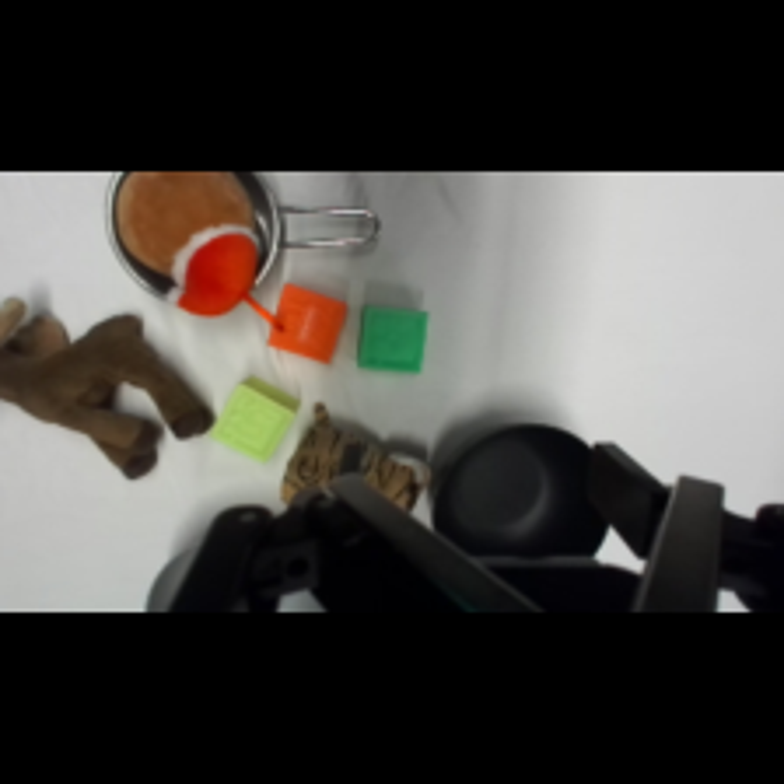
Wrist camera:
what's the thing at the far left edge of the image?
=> It's a dark brown plush animal lying on its side.
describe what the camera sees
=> Plush toys, a few colored blocks, a metal pan and a black bowl sit on a white surface, with dark gripper parts along the bottom.
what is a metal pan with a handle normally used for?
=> cooking food
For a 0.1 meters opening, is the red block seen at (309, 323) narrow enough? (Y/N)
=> Y
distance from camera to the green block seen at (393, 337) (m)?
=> The green block seen at (393, 337) is at a depth of 0.382 meters.
